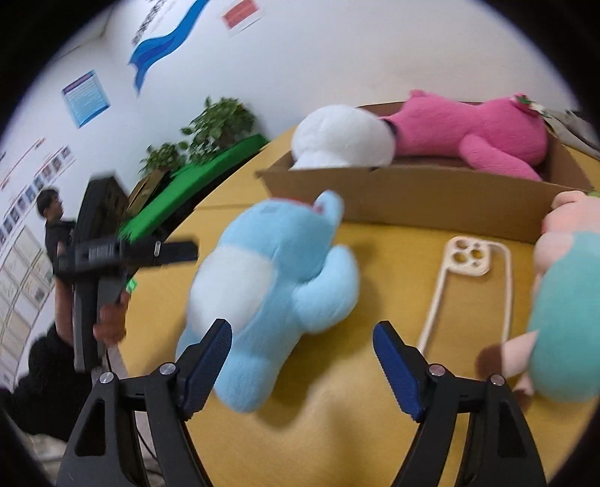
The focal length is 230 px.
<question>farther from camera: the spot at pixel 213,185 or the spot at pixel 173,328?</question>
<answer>The spot at pixel 213,185.</answer>
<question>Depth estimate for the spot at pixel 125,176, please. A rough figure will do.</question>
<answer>I'd say 193 centimetres.</answer>
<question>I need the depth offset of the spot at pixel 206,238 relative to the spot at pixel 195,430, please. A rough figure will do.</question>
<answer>The spot at pixel 206,238 is 28 centimetres farther back.</answer>
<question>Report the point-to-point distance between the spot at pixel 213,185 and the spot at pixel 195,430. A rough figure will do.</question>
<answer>It comes to 117 centimetres.</answer>
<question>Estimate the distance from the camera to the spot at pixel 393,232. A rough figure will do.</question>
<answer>Approximately 26 centimetres.</answer>
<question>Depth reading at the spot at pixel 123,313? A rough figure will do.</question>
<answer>It's 20 centimetres away.</answer>
